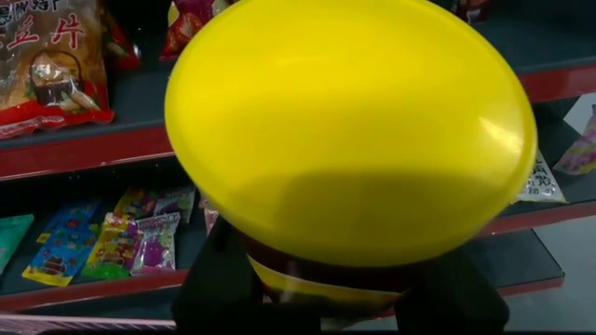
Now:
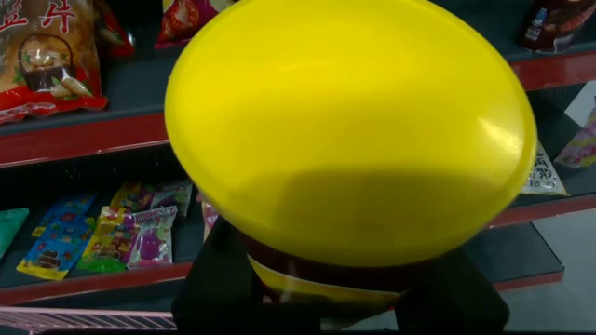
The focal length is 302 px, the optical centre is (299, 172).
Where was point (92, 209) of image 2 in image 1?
[96, 216]
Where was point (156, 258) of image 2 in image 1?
[160, 264]
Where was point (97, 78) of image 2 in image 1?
[104, 92]
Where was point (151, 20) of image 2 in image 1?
[155, 32]
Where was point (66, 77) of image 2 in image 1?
[75, 91]
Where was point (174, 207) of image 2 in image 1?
[177, 214]
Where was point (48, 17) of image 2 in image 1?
[58, 33]
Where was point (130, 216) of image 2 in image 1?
[134, 223]
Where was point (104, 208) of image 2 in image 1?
[108, 215]
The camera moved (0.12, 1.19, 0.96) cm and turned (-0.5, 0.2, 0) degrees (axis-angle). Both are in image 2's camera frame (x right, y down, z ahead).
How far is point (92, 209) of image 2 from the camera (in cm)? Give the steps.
Match in image 1: (96, 216)
Lens distortion: small
Corrected for the turn = (96, 216) rotated by (0.5, -0.2, 0) degrees = (95, 213)
Parallax in y = 213 - 209 = 4 px, too small to triangulate
Depth ≈ 77.5 cm
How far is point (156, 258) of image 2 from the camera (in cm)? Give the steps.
Match in image 1: (160, 264)
Lens distortion: small
Corrected for the turn = (160, 264) rotated by (0.5, -0.2, 0) degrees = (159, 261)
Parallax in x = 159 - 156 = 3 px, too small to triangulate
Depth ≈ 66.6 cm
